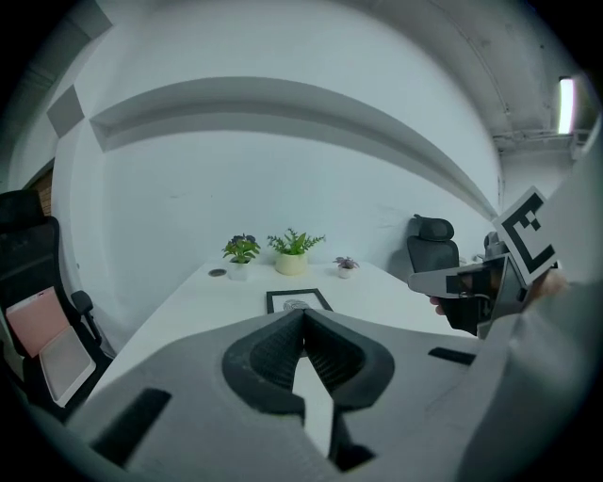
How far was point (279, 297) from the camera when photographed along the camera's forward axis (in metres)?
0.36

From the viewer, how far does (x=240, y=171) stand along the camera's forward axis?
0.53 m

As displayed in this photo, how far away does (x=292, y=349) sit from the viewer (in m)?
0.09

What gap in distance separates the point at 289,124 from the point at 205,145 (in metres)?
0.38

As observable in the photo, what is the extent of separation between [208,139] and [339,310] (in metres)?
0.80

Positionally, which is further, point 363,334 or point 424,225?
point 424,225

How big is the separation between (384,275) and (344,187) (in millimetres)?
454

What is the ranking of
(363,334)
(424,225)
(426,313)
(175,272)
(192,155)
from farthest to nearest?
1. (424,225)
2. (175,272)
3. (192,155)
4. (426,313)
5. (363,334)

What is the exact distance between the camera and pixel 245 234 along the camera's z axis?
0.59 metres

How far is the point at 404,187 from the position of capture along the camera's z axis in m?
0.76

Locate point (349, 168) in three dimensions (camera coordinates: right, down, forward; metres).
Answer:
(0.232, -0.360, 0.648)

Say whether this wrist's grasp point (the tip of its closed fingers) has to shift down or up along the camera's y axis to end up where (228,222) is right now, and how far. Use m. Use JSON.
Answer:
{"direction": "up", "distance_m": 0.127}

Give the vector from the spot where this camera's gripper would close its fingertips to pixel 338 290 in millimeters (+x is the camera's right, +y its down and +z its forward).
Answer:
(111, 114, 338)

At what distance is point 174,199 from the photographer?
1.569ft

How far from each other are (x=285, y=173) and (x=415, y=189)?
34.15 inches

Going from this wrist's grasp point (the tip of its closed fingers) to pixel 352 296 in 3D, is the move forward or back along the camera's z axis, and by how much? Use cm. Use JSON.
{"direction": "forward", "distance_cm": 30.6}

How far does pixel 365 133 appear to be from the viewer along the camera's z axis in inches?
24.93

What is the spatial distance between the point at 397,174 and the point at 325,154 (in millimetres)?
484

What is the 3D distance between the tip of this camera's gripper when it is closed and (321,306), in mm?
260

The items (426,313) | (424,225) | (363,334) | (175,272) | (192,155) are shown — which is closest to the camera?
(363,334)

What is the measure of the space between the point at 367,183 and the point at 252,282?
721 mm

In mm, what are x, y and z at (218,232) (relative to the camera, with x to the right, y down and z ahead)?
(-360, -33, 555)

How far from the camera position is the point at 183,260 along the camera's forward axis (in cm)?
53.2

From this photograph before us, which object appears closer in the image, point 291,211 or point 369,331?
point 369,331

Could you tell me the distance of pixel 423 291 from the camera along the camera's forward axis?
14.5cm

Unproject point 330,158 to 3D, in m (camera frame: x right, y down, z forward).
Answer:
(0.131, -0.387, 0.616)

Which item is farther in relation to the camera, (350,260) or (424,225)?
(424,225)
